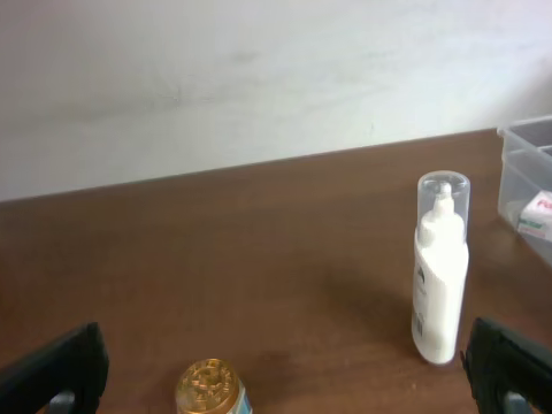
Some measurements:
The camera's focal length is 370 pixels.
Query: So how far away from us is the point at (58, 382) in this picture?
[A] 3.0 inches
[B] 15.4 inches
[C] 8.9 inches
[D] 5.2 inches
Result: A
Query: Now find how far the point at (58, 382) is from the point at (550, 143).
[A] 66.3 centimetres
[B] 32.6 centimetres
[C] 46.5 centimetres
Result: C
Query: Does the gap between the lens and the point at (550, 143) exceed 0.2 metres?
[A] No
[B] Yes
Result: B
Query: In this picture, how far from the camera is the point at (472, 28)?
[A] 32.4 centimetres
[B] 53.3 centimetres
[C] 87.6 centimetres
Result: B
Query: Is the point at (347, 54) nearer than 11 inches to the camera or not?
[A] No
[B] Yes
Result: A
